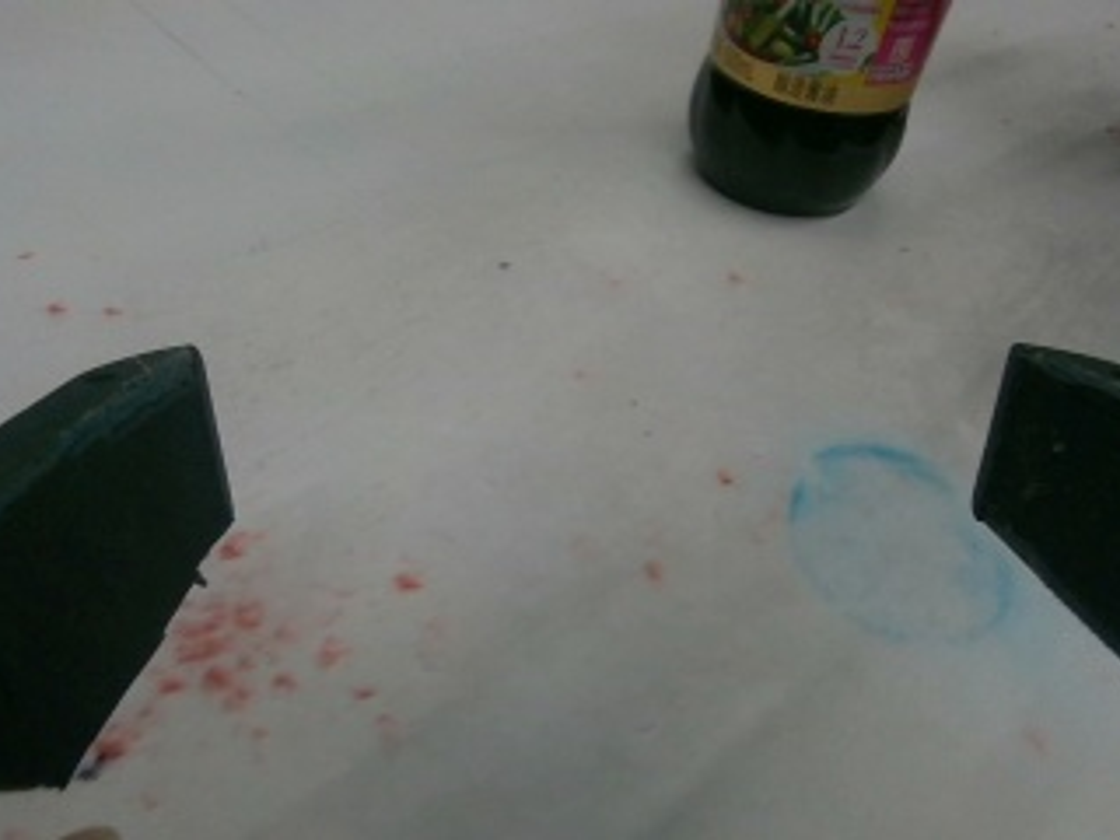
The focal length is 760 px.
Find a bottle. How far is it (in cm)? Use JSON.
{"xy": [817, 106], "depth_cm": 20.9}
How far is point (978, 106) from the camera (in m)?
0.313
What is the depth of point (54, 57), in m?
0.257
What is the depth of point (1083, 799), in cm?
12.2
